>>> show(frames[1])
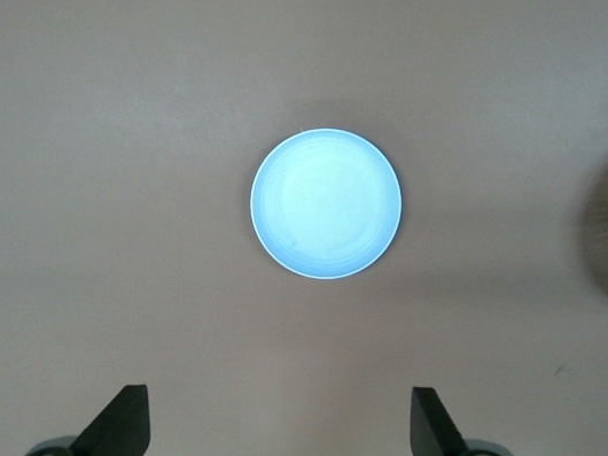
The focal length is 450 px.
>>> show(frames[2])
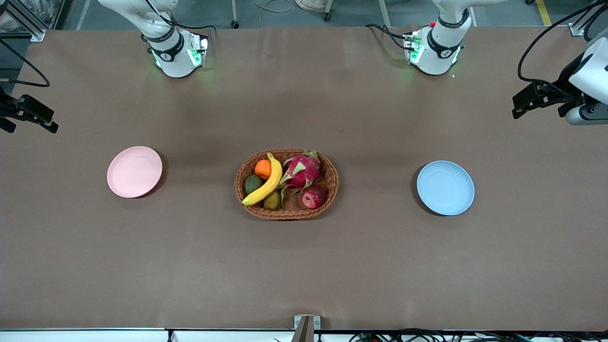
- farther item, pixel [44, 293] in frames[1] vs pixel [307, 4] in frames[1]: pixel [44, 293] in frames[1]
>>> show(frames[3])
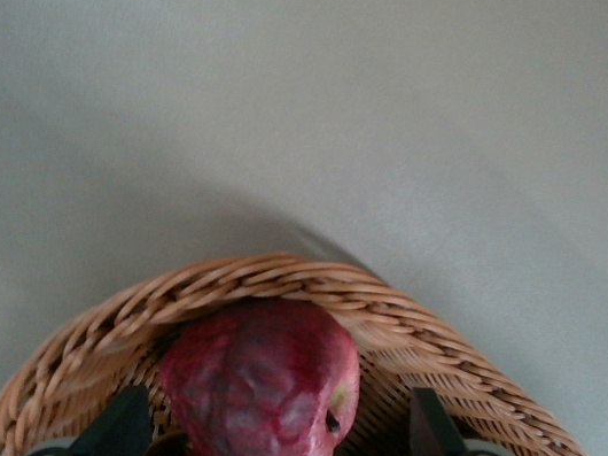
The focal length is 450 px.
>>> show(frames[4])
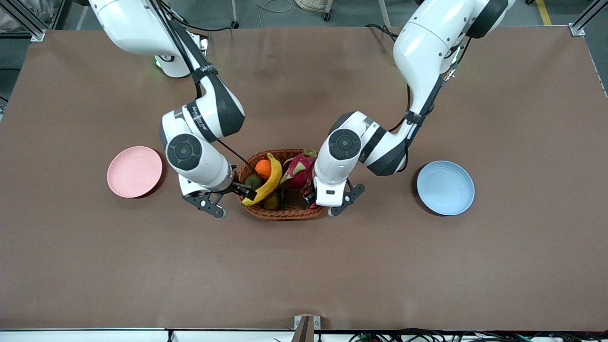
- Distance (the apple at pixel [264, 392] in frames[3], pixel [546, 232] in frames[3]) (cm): 19.7
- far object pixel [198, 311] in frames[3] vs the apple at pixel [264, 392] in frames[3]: pixel [198, 311] in frames[3]
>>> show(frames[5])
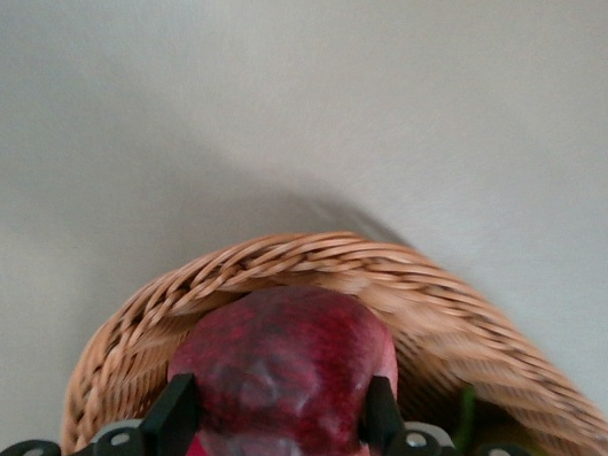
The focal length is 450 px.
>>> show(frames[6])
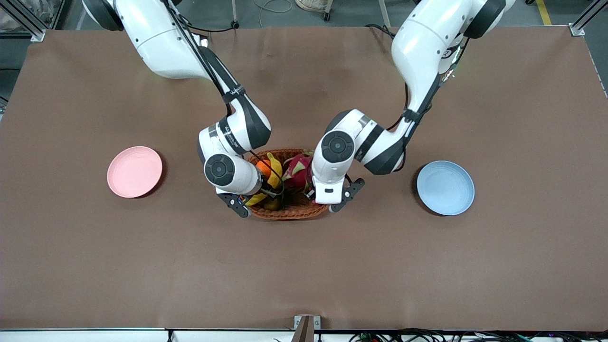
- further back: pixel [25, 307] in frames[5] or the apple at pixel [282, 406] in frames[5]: pixel [25, 307] in frames[5]
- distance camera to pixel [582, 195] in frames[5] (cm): 25.4
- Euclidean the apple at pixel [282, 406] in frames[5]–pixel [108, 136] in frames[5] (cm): 18.7
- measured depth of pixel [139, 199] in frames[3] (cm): 23.0
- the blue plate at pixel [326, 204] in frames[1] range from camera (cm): 61.1
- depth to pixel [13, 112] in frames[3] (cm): 21.6
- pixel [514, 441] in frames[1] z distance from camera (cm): 65.5
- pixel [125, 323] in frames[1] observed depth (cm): 66.9
